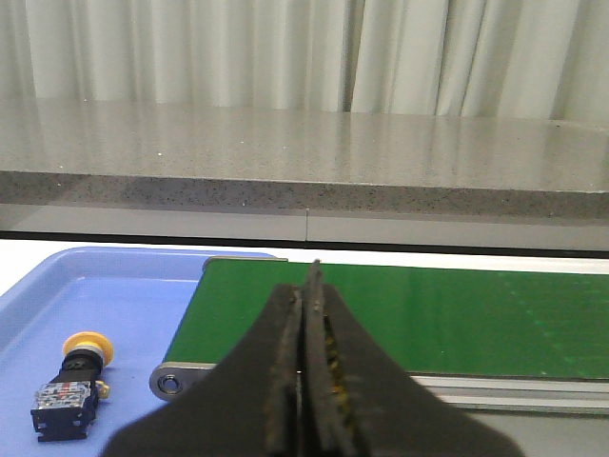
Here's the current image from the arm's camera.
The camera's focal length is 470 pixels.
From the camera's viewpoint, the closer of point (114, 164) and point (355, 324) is point (355, 324).
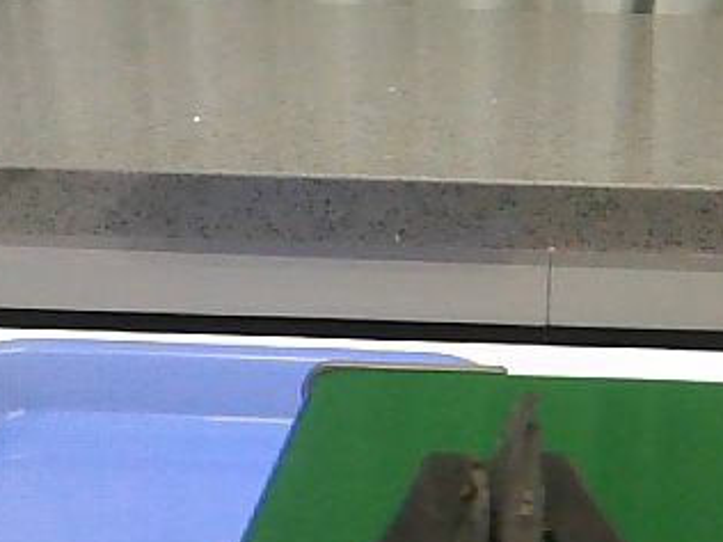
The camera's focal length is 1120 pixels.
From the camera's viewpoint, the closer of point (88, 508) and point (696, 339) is point (88, 508).
